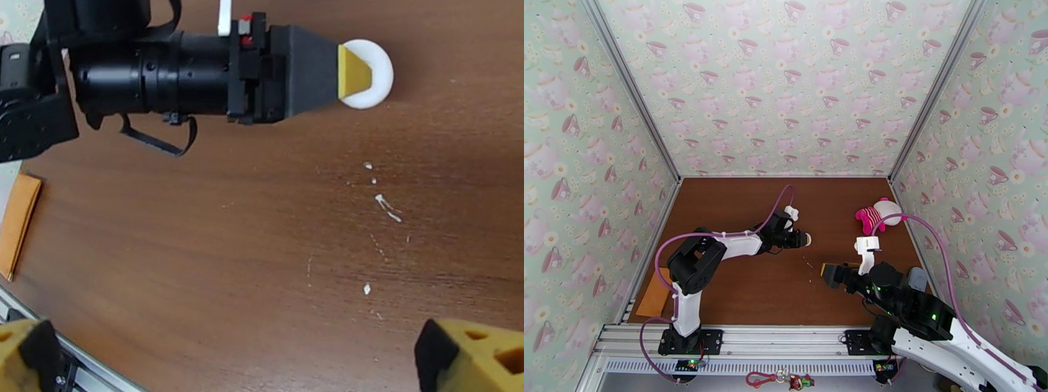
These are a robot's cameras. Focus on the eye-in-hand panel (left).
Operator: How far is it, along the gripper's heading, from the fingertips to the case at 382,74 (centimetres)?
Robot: 22.3 cm from the fingertips.
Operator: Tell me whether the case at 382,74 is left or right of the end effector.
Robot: Should be right.
